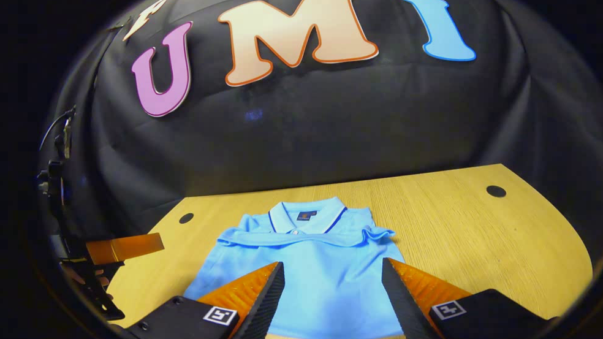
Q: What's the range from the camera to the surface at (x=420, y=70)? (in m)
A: 0.348 meters.
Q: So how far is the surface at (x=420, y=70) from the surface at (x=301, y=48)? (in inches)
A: 11.1 inches.
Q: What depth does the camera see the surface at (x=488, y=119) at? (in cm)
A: 35.7 centimeters.
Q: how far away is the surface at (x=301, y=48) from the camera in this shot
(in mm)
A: 370 millimeters.
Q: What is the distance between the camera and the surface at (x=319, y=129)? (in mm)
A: 451 millimeters.
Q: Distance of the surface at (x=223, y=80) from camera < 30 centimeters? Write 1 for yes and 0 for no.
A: 0
